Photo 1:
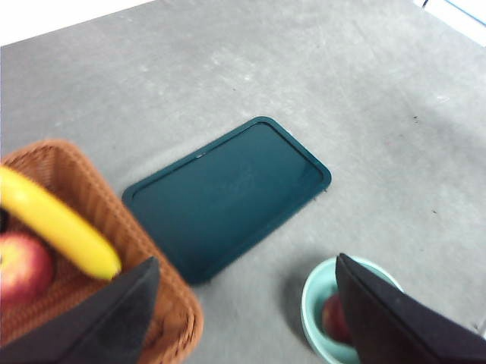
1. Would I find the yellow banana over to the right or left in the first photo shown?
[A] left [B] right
A
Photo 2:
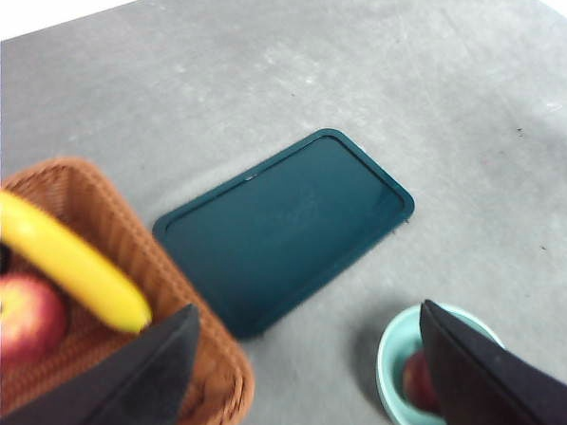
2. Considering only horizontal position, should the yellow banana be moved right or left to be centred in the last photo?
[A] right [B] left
A
